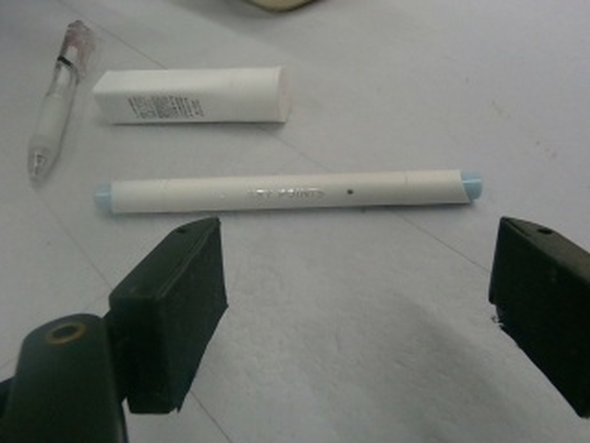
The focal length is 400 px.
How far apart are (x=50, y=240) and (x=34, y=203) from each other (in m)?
0.025

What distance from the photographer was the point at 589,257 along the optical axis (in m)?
0.071

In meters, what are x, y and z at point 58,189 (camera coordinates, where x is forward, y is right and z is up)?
(0.178, -0.101, 0.014)

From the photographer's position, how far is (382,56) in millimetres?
224

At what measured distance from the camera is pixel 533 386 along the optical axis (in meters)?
0.109

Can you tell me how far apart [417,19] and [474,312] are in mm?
202

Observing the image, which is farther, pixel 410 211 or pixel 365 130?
pixel 365 130

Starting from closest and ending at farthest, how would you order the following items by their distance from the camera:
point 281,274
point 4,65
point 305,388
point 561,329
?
point 561,329 → point 305,388 → point 281,274 → point 4,65

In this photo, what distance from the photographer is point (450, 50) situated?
22.2cm

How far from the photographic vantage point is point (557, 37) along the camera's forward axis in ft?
0.729

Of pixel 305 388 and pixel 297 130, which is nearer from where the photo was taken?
pixel 305 388

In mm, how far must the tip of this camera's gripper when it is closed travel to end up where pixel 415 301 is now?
36

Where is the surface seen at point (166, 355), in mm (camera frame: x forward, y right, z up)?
(68, -21, -22)

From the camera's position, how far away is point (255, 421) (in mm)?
112

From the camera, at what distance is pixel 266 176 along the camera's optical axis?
0.515 feet

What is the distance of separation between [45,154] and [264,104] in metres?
0.103

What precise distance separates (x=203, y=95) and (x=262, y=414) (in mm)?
134

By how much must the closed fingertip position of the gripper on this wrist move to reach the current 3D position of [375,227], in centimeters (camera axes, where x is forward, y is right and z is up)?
(3.8, 1.4, 0.4)

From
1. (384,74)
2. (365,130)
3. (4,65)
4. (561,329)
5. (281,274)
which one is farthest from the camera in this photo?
(4,65)

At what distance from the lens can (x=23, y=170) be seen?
0.617 ft

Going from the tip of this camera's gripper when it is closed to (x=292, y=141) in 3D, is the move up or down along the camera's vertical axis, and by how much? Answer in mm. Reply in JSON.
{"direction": "up", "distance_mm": 43}

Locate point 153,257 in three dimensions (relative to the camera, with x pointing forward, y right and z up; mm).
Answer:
(80, -27, -7)

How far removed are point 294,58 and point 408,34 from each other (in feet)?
0.236

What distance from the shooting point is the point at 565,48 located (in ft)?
0.703

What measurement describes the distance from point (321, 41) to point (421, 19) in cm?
6.7

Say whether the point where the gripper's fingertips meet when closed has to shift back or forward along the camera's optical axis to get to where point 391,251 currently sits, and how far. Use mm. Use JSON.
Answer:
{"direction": "forward", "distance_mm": 30}
